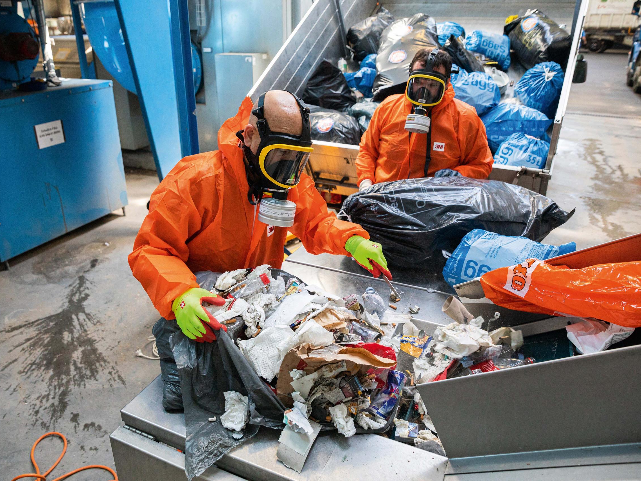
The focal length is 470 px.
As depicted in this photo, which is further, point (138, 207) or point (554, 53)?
point (138, 207)

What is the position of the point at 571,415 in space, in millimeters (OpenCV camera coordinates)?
(569, 397, 1074)

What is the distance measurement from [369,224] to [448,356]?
2.73ft

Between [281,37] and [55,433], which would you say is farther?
[281,37]

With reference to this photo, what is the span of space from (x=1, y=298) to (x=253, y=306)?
114 inches

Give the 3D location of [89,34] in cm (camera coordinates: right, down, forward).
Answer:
(-234, -208, 465)

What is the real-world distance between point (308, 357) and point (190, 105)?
2.79 m

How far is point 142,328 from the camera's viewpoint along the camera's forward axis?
309 cm

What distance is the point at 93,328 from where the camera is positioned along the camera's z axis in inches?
121

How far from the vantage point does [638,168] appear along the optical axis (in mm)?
5949

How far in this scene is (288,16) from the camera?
541 centimetres

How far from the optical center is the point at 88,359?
9.20 ft

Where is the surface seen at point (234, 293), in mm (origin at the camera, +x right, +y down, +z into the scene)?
(-278, 168, 1487)

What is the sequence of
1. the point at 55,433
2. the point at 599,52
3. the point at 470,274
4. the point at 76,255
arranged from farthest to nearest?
the point at 599,52
the point at 76,255
the point at 55,433
the point at 470,274

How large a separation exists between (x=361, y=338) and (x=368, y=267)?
369 mm

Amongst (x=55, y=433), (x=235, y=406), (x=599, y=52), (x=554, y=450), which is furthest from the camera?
(x=599, y=52)

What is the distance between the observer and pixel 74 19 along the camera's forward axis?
4.69 m

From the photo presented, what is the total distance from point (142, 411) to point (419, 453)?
0.82 m

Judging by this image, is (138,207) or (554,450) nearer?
(554,450)

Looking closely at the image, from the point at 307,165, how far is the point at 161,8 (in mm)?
1731

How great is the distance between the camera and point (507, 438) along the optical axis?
1152mm

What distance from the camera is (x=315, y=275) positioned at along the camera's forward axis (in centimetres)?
219

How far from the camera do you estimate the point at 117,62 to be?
4880mm
